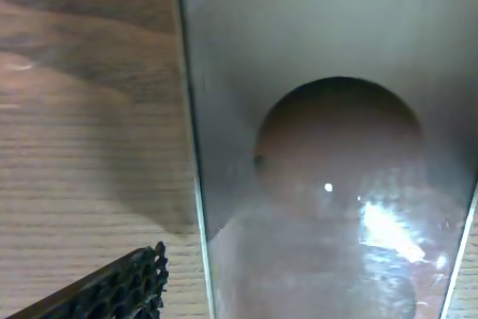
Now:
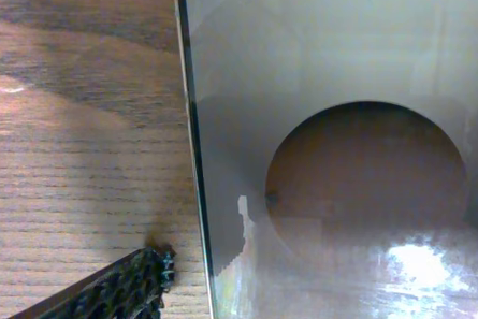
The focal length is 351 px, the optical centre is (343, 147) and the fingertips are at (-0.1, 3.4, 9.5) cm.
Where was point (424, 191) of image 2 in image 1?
[392, 155]
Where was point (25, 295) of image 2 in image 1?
[30, 259]
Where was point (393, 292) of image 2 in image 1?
[366, 246]
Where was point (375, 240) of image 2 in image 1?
[349, 198]
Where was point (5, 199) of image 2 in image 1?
[13, 169]
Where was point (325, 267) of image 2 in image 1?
[307, 224]
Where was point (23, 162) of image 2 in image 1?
[30, 134]
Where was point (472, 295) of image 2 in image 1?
[433, 246]
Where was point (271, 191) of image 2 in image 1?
[258, 157]
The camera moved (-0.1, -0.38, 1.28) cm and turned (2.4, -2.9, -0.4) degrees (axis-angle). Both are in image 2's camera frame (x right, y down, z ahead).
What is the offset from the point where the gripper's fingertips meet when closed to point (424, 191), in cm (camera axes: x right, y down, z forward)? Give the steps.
Same point in image 1: (392, 155)
Lens distortion: small
Without the rotation = (392, 155) rotated by (-2.4, 2.9, 0.4) degrees = (410, 170)
Shift in y = 170 − 191 = -21 px
Pixels from centre = 170 − 147 = 23 px
Depth = (focal length × move down − pixels from centre × move ahead) / shift = (351 × (-0.38) − 23 × 1.28) / (-21) = (-133.38 − 29.44) / (-21) = -162.82 / (-21) = 7.8 cm
Right of the camera = (x − centre x) × depth / focal length = (424 − 343) × 7.8 / 351 = 1.8 cm
Down from the camera = (y − centre y) × depth / focal length = (191 − 147) × 7.8 / 351 = 1.0 cm
From the fingertips = (right, down, depth) − fingertips = (1.8, 1.0, 7.8) − (-0.1, 3.4, 9.5) = (1.9, -2.4, -1.7) cm
Would closing now pinch that exact spot? no
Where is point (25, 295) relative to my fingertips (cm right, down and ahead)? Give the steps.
Same point in image 1: (30, 259)
Lens distortion: small
Without the rotation = (30, 259) rotated by (-2.4, 2.9, 0.4) degrees = (56, 268)
Shift in x = 56 − 25 = 31 px
Pixels from centre = 56 − 343 = -287 px
Depth = (focal length × move right − pixels from centre × move ahead) / shift = (351 × (-0.1) − (-287) × 1.28) / 31 = (-35.1 − (-367.36)) / 31 = 332.26 / 31 = 10.7 cm
Right of the camera = (x − centre x) × depth / focal length = (25 − 343) × 10.7 / 351 = -9.7 cm
Down from the camera = (y − centre y) × depth / focal length = (295 − 147) × 10.7 / 351 = 4.5 cm
From the fingertips = (right, down, depth) − fingertips = (-9.7, 4.5, 10.7) − (-0.1, 3.4, 9.5) = (-9.6, 1.1, 1.2) cm
Would closing now pinch that exact spot? no
